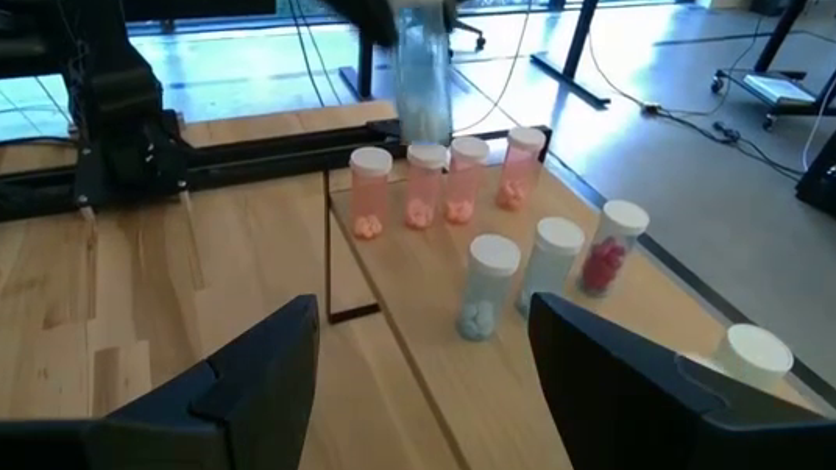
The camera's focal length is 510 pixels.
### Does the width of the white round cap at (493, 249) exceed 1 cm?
Yes

